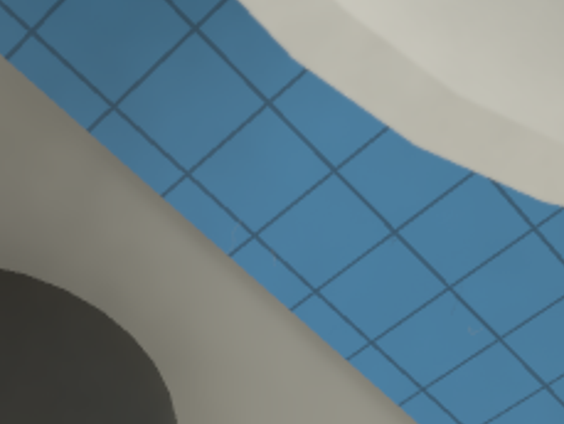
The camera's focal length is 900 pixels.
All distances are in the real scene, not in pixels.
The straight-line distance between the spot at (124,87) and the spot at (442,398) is 10 centimetres.
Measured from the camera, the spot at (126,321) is 18 centimetres away.
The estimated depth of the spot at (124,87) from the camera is 15 centimetres.
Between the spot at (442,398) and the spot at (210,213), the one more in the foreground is the spot at (210,213).
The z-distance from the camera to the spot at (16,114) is 15 centimetres.
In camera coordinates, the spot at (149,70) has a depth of 15 centimetres.
